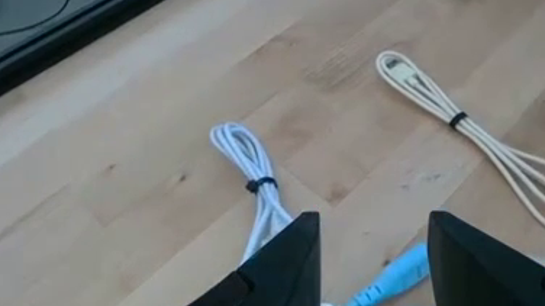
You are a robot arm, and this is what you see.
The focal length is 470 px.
left or right of the gripper, the plug at 406,271?
Right.
Report the distance the plug at 406,271 lies ahead of the fingertips along the gripper's heading. Answer in mm.
108 mm.
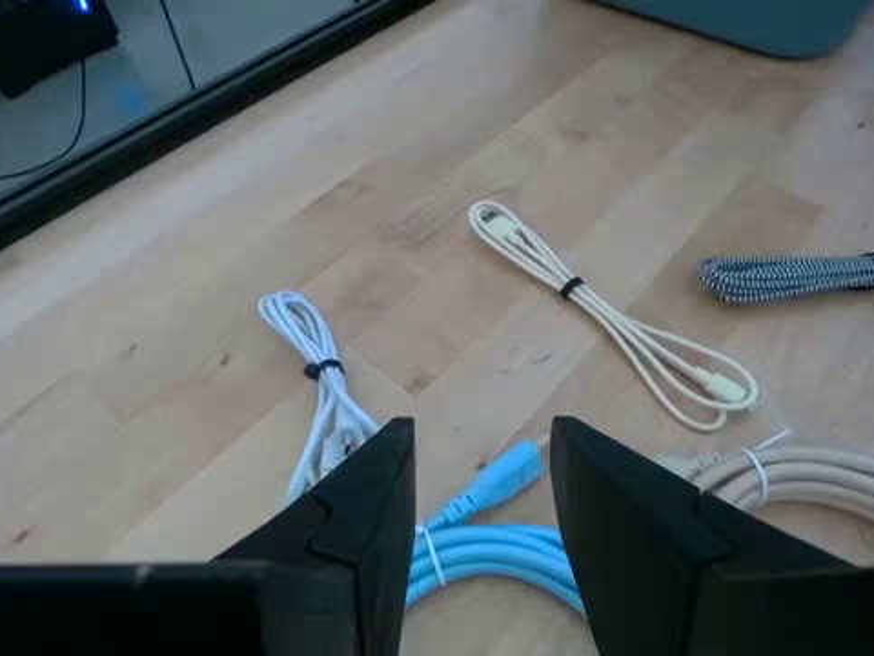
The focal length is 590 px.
left or right of the gripper, the plug at 516,467?
Right.
Report the distance the plug at 516,467 lies ahead of the fingertips along the gripper's heading. Answer in mm.
112 mm.
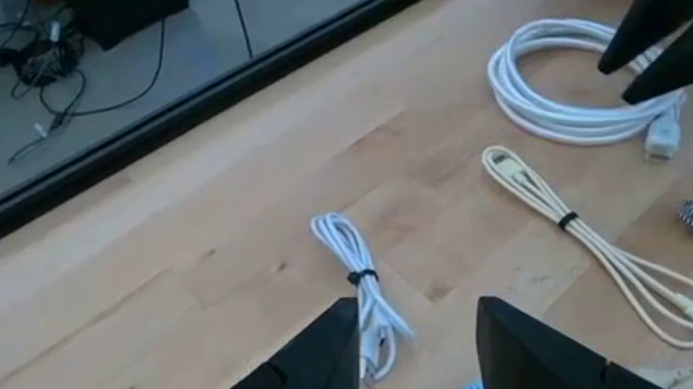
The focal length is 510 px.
left or right of the gripper, the plug at 665,127?
Right.
Report the distance the plug at 665,127 lies ahead of the fingertips along the gripper's heading. Answer in mm.
261 mm.
